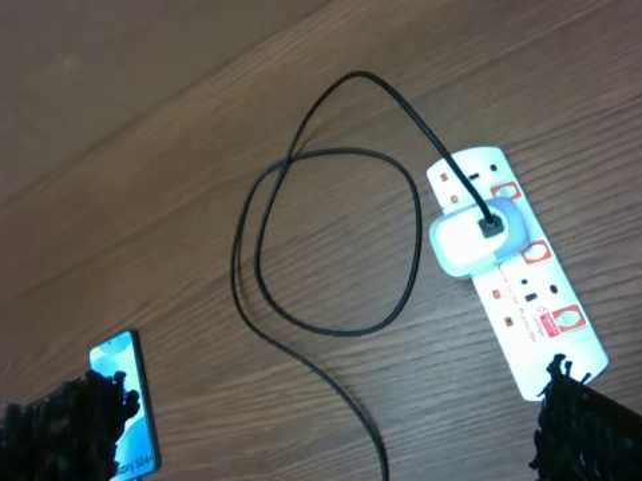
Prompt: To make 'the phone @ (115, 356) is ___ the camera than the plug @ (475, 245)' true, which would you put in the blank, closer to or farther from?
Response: farther from

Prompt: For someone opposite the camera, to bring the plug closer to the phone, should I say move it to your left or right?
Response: right

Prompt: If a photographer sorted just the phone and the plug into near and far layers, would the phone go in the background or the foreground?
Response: the background

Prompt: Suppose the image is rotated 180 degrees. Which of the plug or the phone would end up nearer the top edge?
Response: the phone

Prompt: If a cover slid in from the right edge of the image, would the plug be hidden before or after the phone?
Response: before

